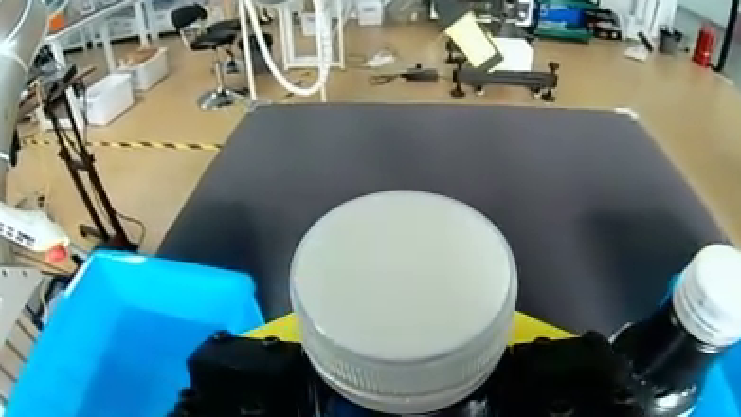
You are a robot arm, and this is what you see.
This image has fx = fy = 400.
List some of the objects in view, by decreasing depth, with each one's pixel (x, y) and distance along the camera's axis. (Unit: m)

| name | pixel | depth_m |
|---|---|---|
| white box | [370, 12] | 3.647 |
| red fire extinguisher | [705, 36] | 3.247 |
| white box | [146, 74] | 2.341 |
| black office chair | [218, 38] | 2.101 |
| white box | [108, 97] | 1.968 |

